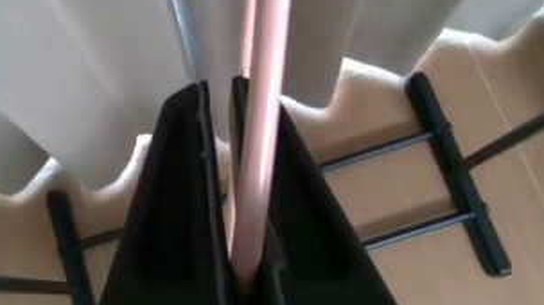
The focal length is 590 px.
> Depth ordering question: pixel (512, 270) in front of pixel (47, 61) relative to the camera?
A) Yes B) No
B)
> camera to pixel (43, 112) distance pls
A) 275 millimeters B) 725 millimeters C) 447 millimeters
B)
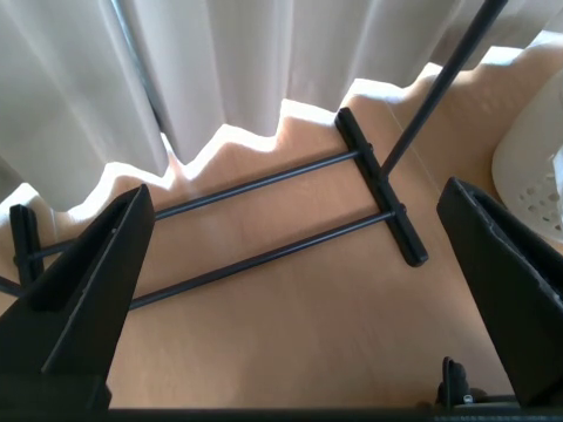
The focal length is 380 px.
> Depth ordering question: pixel (351, 205) in front of pixel (275, 351) relative to the camera?
A) No B) Yes
A)
> camera to pixel (155, 59) distance pls
A) 1096 millimeters B) 2133 millimeters C) 563 millimeters
C)
